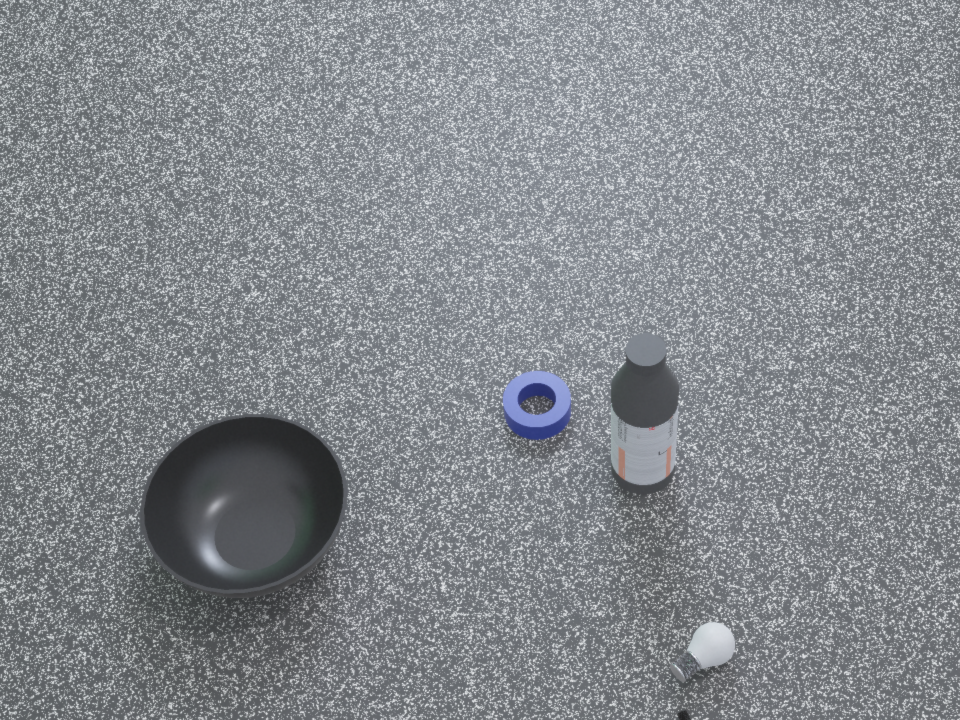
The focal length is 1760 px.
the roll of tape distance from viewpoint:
147 cm
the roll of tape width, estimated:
6 cm
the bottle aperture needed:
5 cm
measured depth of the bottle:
133 cm
